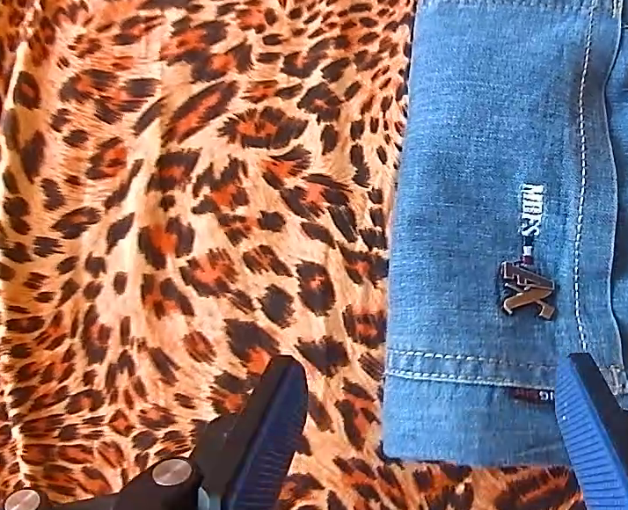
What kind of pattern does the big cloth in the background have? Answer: Leopard print
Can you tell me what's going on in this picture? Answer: A gripper with two dark, blue-padded fingers is reaching over a folded piece of blue denim clothing lying on an animal-print cloth.
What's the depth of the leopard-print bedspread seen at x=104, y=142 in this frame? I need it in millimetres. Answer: 227 mm
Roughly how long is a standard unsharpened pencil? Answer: About 19 cm (7.5 inches)
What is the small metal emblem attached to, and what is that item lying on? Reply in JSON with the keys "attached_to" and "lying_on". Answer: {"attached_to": "folded blue denim garment", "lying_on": "spotted cloth"}
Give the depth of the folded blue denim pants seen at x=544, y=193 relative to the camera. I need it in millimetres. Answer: 171 mm
